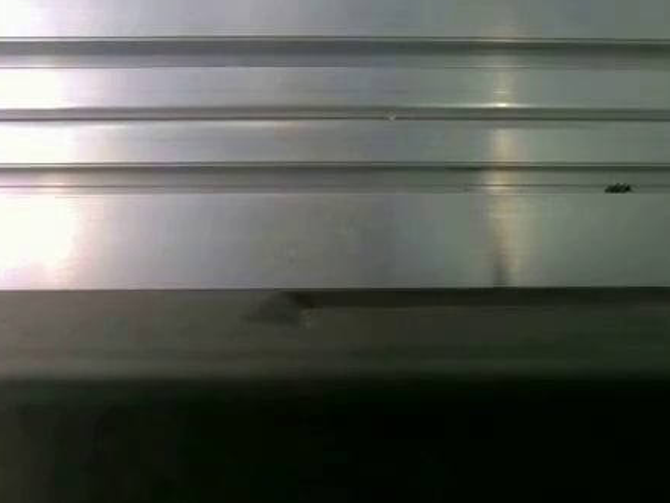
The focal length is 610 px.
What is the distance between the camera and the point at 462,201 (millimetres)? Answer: 215mm.
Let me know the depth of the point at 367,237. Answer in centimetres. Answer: 21.3cm.
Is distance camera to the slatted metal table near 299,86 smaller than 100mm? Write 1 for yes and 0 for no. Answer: 0
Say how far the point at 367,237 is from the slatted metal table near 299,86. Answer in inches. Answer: 2.2in.
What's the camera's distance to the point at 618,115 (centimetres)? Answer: 21.1cm.
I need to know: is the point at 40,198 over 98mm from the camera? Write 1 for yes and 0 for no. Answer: 1
